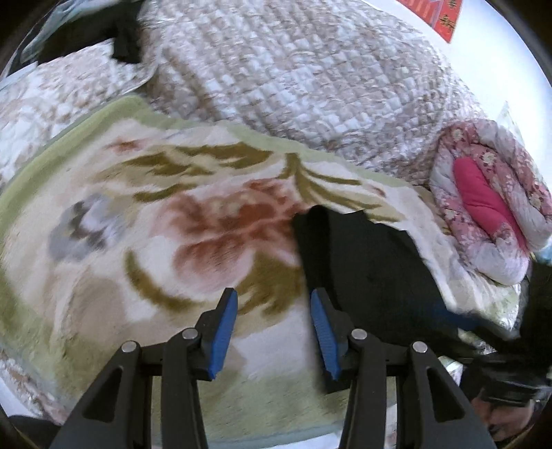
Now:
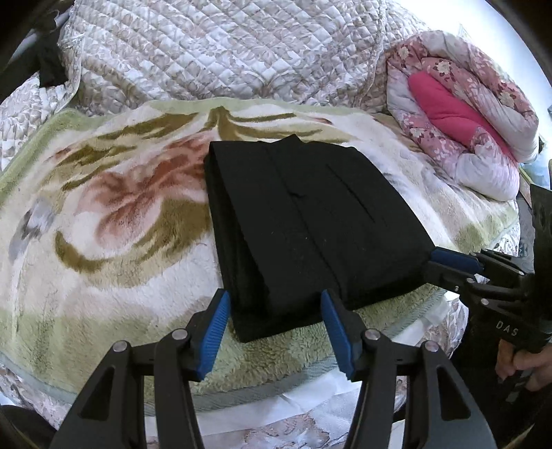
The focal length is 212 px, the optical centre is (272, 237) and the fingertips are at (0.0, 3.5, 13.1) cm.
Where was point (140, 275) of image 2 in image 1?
[240, 328]
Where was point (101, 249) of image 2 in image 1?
[184, 286]
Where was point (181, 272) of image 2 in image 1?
[281, 333]
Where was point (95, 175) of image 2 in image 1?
[173, 195]
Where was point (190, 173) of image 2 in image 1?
[281, 231]
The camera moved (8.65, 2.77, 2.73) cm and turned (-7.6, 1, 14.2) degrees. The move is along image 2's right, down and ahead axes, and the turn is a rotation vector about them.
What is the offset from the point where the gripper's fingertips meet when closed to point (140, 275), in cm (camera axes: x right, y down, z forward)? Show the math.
In image 1: (240, 328)
Lens distortion: too large to triangulate
Depth ≈ 13.5 cm
Right of the camera ≈ -9.9 cm
Down from the camera ≈ 2.9 cm
Offset = (right, down, depth) − fingertips = (-9.9, 2.9, 13.5) − (0.0, 3.5, 13.1) = (-9.9, -0.6, 0.4) cm
Between the fingers? no
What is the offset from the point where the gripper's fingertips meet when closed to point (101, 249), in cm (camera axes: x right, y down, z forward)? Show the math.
In image 1: (184, 286)
Lens distortion: too large to triangulate
Depth ≈ 14.4 cm
Right of the camera ≈ -15.3 cm
Down from the camera ≈ 1.1 cm
Offset = (right, down, depth) − fingertips = (-15.3, 1.1, 14.4) − (0.0, 3.5, 13.1) = (-15.3, -2.4, 1.3) cm
Between the fingers? no
